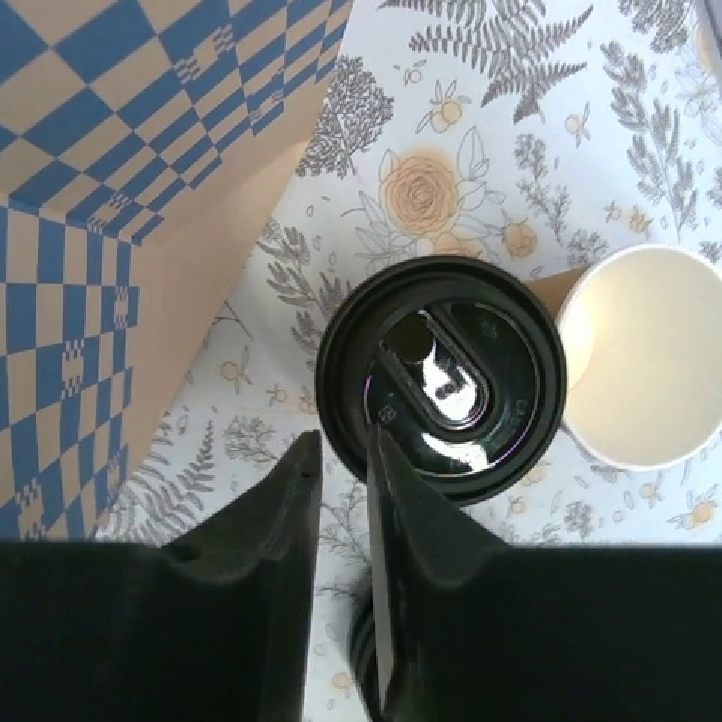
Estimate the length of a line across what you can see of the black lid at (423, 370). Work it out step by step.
Real span: about 8.3 cm
Opposite edges: (322, 344), (561, 406)
Span in the image = sqrt((561 - 322)^2 + (406 - 344)^2) = 247 px
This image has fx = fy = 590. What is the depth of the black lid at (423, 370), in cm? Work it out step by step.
Distance from the camera = focal length * real span / span in the image = 590 * 8.3 / 247 = 19.8 cm
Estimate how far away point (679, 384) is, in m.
0.260
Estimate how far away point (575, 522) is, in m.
0.333
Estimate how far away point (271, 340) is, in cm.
28.6
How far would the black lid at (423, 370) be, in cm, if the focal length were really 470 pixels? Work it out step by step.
Distance from the camera = focal length * real span / span in the image = 470 * 8.3 / 247 = 15.8 cm
